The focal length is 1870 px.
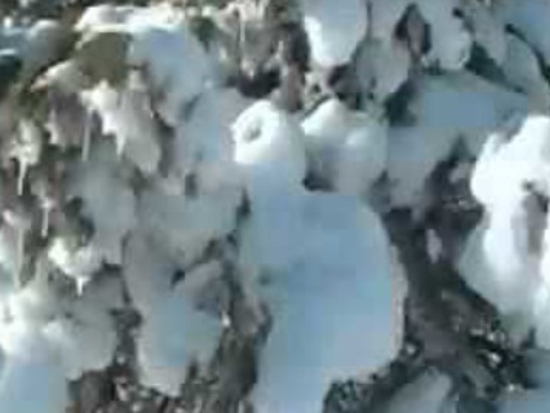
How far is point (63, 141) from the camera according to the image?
12.6ft

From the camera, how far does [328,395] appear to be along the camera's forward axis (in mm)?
4355

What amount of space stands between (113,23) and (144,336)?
0.69 m

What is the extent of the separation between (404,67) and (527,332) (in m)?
0.74

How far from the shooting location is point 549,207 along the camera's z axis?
3.86 m

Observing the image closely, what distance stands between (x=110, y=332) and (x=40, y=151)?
526 mm

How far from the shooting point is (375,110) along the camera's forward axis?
4.48m

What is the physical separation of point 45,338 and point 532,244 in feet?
3.60

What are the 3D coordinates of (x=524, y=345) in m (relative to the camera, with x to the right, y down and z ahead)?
(0.59, 0.33, 4.40)

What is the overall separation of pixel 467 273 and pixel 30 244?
3.14 feet

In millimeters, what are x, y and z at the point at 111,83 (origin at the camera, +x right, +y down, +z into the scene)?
(-329, -246, 3754)

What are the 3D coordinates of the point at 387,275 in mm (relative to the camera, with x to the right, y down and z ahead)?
(240, 146, 3995)

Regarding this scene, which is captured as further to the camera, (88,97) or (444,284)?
(444,284)

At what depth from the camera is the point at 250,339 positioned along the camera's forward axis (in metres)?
4.11

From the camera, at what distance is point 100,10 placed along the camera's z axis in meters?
4.22

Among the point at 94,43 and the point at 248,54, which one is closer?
the point at 94,43

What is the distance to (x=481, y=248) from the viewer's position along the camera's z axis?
160 inches

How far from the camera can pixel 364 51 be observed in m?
4.51

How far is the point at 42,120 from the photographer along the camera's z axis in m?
3.85

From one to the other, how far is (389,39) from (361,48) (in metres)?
0.08
